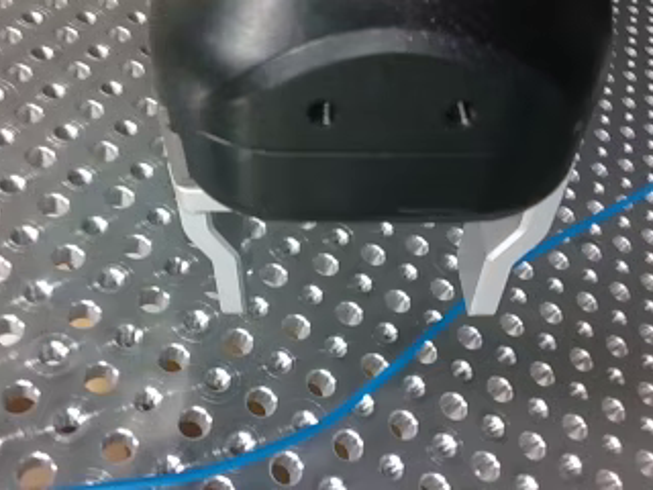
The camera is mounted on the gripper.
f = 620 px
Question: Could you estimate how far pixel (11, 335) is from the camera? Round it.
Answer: About 0.17 metres.

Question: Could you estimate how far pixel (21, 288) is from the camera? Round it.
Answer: About 0.17 metres.

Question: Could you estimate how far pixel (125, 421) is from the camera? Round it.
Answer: About 0.16 metres.

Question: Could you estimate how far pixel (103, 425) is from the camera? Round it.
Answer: About 0.16 metres.

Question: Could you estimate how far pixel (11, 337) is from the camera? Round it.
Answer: About 0.17 metres.

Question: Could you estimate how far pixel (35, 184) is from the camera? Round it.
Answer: About 0.19 metres.

